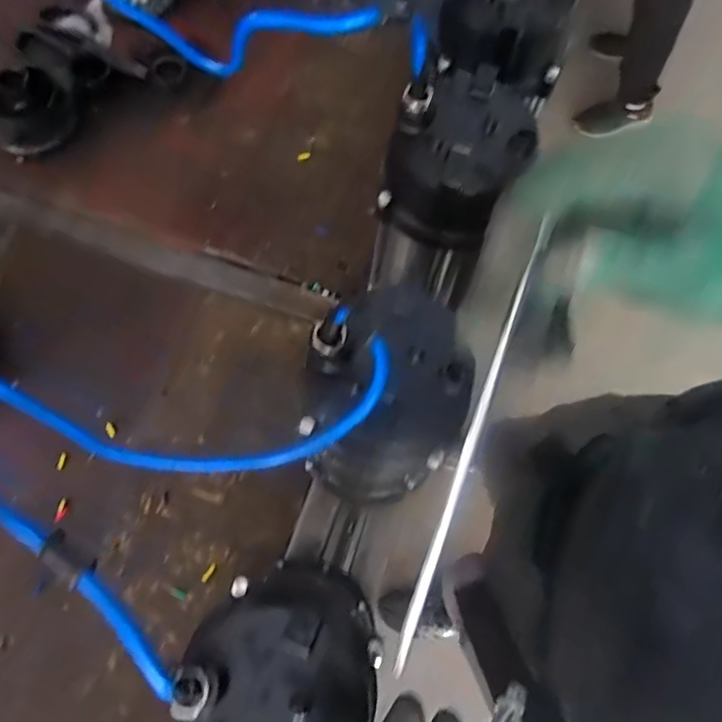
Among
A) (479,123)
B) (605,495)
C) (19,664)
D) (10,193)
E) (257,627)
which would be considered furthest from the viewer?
(10,193)

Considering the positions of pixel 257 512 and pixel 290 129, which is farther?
pixel 290 129

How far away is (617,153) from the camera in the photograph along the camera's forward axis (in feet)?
0.68

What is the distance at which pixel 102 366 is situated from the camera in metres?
0.59

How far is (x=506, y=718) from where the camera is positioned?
0.29m

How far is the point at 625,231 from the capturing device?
0.693 feet

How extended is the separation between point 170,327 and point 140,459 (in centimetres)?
31.6

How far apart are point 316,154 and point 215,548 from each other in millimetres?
486

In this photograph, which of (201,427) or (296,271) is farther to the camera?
(296,271)

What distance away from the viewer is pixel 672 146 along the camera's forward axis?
0.21m

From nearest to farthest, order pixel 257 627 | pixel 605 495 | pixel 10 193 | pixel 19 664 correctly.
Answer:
pixel 257 627, pixel 605 495, pixel 19 664, pixel 10 193

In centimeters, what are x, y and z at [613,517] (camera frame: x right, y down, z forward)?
(14.7, 9.2, 32.5)

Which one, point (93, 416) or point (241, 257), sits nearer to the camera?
point (93, 416)

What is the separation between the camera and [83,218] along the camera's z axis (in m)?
0.66

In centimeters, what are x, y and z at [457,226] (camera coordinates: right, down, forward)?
(7.5, -10.5, 44.0)

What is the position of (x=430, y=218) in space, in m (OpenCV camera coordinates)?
(0.055, -0.111, 0.442)

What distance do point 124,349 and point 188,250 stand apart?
142mm

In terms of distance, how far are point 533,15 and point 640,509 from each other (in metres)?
0.40

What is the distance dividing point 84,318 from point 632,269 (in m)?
0.55

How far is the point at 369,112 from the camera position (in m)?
0.73

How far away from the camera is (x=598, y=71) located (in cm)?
175.1

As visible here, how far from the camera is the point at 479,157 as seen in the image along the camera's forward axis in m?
0.41
